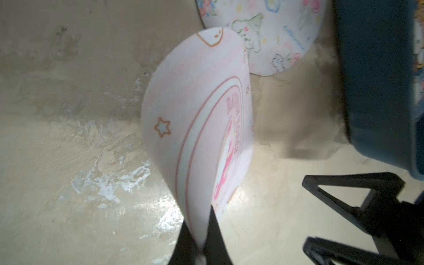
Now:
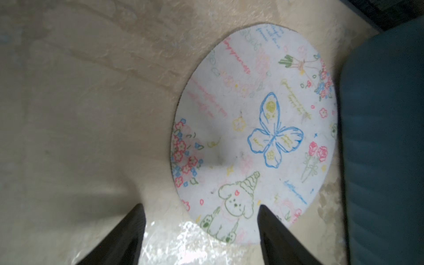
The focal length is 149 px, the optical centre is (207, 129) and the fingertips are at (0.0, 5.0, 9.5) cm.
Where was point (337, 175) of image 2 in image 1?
[331, 31]
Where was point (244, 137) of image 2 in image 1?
out of view
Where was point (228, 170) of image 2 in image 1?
[237, 8]
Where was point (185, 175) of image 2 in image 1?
[206, 7]
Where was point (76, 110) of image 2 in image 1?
out of view
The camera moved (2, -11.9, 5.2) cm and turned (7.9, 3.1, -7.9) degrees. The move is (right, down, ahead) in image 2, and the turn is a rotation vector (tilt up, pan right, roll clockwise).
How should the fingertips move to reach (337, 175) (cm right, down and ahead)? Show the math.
Match in image 1: (331, 31)
Lens distortion: small, but non-square pixels can throw off triangulation
Estimated depth: about 16.5 cm
Right of the camera: about 14.5 cm
Down from the camera: about 4.8 cm
From the fingertips = (right, down, depth) - fingertips = (14.5, 4.8, 16.5) - (0.0, 5.0, 9.5) = (14.5, -0.2, 7.0) cm
Would closing now pinch that exact spot? no
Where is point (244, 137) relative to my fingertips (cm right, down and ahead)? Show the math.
Match in image 1: out of view, so can't triangulate
Estimated depth: about 11.9 cm
Right of the camera = (x - centre x) * depth / focal length = (244 - 207) * 11.9 / 149 = 3.0 cm
Down from the camera = (y - centre y) * depth / focal length = (137 - 129) * 11.9 / 149 = 0.6 cm
From the fingertips = (right, down, depth) - fingertips = (3.0, 0.6, 11.9) - (0.0, 5.0, 9.5) = (3.0, -4.4, 2.4) cm
Would closing now pinch that exact spot? no
